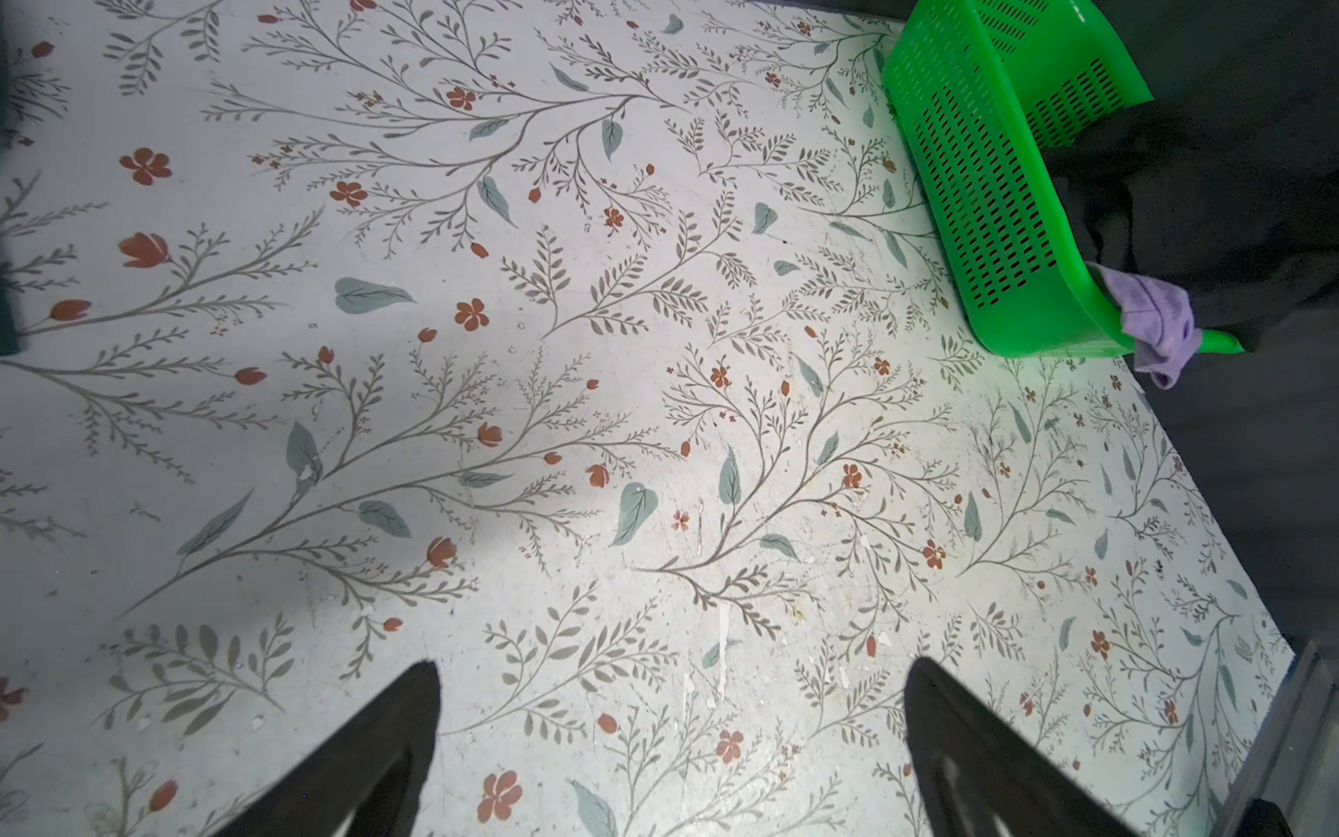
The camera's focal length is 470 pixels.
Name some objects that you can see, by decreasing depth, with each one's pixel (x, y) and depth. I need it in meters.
- green plastic basket: [976, 88]; 0.361 m
- purple cloth: [1158, 313]; 0.267 m

